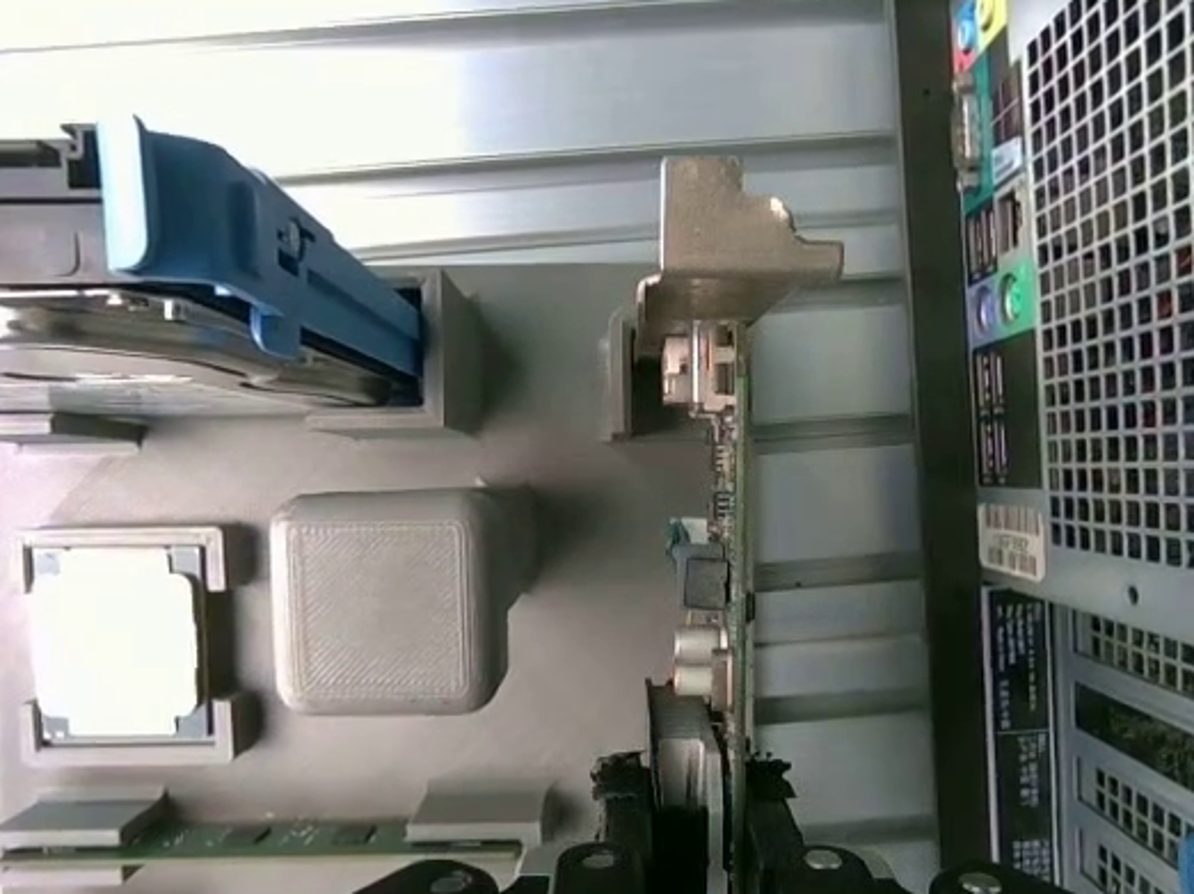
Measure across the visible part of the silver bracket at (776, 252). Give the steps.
True span ≈ 2.4 cm
Edge pixels: (659, 252), (842, 252)
Span in pixels = 842 - 659 = 183 px
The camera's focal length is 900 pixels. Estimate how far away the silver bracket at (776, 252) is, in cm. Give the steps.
Depth = focal length * true span / span in pixels = 900 * 2.4 / 183 = 11.8 cm
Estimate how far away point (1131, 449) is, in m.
0.173
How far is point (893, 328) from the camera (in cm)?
25.8
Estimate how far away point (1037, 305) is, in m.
0.204
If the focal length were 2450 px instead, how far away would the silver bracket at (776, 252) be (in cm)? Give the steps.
Depth = focal length * true span / span in pixels = 2450 * 2.4 / 183 = 32.1 cm
